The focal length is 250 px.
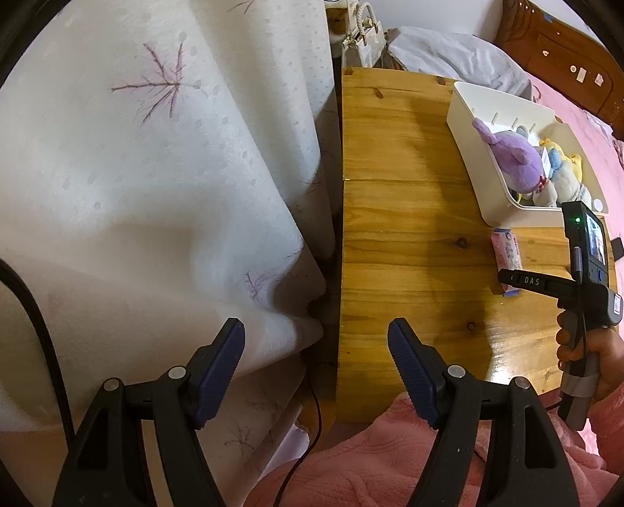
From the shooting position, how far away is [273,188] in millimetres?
264

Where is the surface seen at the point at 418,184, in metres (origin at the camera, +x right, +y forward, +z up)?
(0.147, 0.311, 0.096)

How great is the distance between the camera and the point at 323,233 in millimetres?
590

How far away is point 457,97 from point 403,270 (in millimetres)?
273

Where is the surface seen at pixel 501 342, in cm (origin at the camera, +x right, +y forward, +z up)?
(24.4, 23.4, -11.4)

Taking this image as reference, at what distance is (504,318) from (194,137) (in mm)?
377

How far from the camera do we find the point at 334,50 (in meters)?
0.496

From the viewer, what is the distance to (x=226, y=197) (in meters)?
0.195

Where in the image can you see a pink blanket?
(374, 472)

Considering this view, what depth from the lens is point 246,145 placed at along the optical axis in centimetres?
18.2

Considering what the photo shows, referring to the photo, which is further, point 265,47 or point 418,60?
point 418,60

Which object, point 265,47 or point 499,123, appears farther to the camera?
point 499,123

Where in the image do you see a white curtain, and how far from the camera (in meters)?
(152, 170), 0.121 meters

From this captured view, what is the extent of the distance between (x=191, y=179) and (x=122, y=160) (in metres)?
0.056

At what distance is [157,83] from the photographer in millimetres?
88

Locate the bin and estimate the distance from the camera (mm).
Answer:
(474, 150), 264 mm

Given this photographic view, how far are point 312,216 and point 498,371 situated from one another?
17.36 inches

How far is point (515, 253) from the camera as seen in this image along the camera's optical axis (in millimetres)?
241

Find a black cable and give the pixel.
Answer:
[320, 423]

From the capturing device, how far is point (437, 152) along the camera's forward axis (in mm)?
322

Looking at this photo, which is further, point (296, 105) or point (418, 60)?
point (418, 60)
